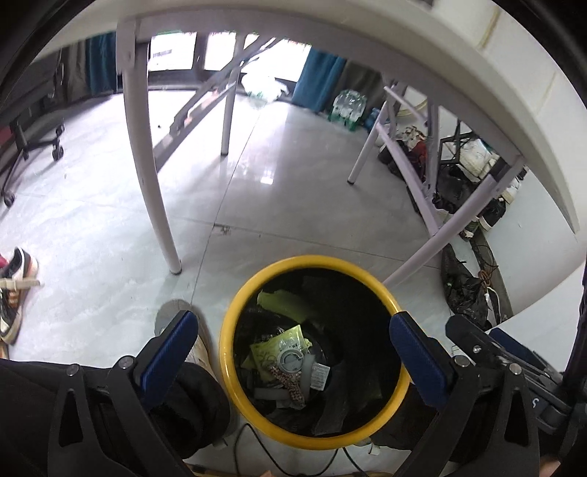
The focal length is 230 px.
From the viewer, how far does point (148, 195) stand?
26.9 centimetres

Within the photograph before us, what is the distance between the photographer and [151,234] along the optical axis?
50.1 cm

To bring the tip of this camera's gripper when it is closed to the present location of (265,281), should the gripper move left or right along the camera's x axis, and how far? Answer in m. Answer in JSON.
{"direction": "left", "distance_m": 0.031}

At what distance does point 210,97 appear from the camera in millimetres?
408

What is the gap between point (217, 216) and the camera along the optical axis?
585 millimetres

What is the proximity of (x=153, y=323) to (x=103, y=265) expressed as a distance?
0.706ft

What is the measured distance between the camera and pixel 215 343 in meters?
0.406

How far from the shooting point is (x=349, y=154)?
0.986 metres

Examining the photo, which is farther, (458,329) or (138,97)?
(138,97)

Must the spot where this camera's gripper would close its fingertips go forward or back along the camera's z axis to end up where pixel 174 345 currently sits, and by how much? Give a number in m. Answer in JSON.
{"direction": "back", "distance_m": 0.051}

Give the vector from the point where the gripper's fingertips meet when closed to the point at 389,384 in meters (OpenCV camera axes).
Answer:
(0.128, 0.143, 0.111)

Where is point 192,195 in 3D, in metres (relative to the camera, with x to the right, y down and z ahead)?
(-0.295, -0.162, 0.605)

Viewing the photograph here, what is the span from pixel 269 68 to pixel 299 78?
0.828ft

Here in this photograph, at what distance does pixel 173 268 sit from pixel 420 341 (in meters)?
0.475

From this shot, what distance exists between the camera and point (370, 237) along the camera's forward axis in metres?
0.694

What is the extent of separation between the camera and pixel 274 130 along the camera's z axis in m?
0.948

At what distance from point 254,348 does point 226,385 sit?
0.230 meters

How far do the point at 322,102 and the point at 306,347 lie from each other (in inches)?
51.12

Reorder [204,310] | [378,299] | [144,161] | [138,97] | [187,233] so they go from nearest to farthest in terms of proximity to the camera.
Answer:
[138,97] < [144,161] < [378,299] < [204,310] < [187,233]

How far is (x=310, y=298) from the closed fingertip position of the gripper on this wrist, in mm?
276

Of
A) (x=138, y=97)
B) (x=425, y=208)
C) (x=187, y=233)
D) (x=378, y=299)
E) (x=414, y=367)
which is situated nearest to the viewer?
(x=414, y=367)

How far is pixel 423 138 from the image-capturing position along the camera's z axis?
3.814 feet

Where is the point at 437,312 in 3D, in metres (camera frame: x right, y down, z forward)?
(0.456, 0.197, 0.589)

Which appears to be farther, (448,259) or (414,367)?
(448,259)

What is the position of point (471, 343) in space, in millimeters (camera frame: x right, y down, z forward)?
(106, 55, 94)

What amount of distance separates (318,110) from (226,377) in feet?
4.636

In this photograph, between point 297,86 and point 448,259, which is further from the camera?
point 297,86
